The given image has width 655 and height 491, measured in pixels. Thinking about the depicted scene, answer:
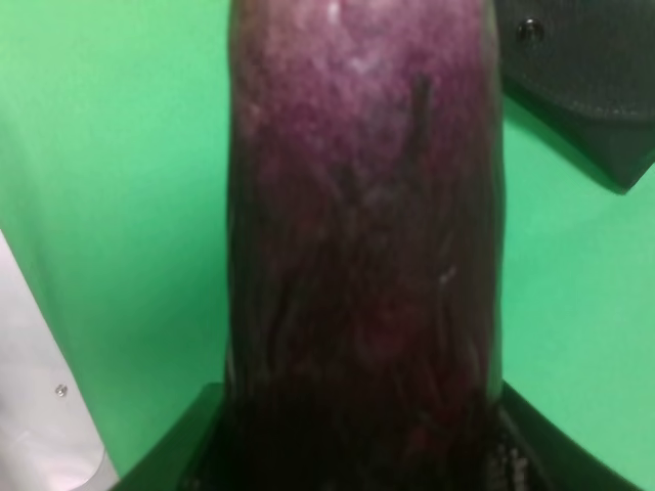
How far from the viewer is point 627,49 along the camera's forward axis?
25.1 centimetres

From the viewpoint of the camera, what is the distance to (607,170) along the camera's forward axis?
28.2 centimetres

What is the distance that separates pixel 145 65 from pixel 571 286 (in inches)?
8.74

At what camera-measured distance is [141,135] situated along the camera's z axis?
28.8cm

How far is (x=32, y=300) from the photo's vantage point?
1.033 ft

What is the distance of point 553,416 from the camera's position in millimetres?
307

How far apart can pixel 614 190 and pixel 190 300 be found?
0.205 metres

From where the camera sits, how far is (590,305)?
11.76 inches

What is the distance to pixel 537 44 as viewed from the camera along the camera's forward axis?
10.01 inches

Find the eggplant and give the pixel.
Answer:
[363, 234]

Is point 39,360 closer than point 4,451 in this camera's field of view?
Yes

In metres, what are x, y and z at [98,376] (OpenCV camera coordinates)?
(-0.112, 0.063, 0.305)

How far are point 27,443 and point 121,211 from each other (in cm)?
21.3

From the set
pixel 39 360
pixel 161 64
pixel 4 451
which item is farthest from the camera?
pixel 4 451

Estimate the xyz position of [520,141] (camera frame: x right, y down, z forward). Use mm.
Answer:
(87, -48, 287)

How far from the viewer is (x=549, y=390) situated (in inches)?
11.99

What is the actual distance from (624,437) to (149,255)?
247mm

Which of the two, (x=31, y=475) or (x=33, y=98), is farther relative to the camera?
(x=31, y=475)
